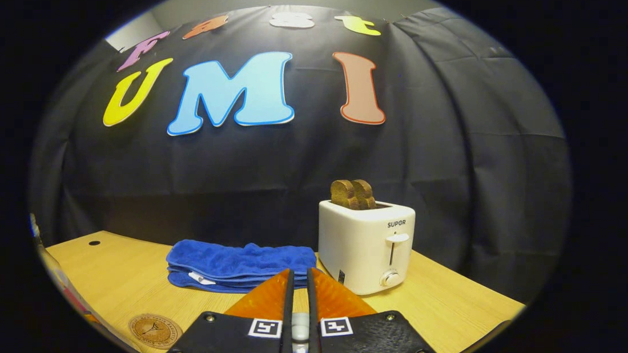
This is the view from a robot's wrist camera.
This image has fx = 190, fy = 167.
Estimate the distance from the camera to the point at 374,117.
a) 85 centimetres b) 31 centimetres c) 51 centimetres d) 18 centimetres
c) 51 centimetres
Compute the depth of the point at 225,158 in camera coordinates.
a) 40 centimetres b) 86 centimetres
a) 40 centimetres
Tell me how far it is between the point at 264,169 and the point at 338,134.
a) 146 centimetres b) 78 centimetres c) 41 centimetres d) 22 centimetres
d) 22 centimetres
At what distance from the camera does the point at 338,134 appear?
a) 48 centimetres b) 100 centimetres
a) 48 centimetres
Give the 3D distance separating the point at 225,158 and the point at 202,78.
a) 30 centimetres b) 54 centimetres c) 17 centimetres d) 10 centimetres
a) 30 centimetres
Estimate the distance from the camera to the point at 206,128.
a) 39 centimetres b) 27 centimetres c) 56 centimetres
a) 39 centimetres
